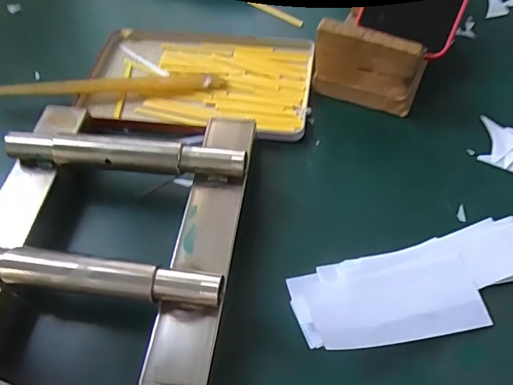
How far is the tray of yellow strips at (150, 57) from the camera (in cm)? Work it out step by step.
Opposite edges: (88, 77), (310, 93)
True span ≈ 20.6 cm
Span in pixels = √((310 − 88)² + (93 − 77)²) = 223 px
Focal length ≈ 440 px
Distance = focal length × true span ÷ span in pixels = 440 × 20.6 ÷ 223 = 40.6 cm
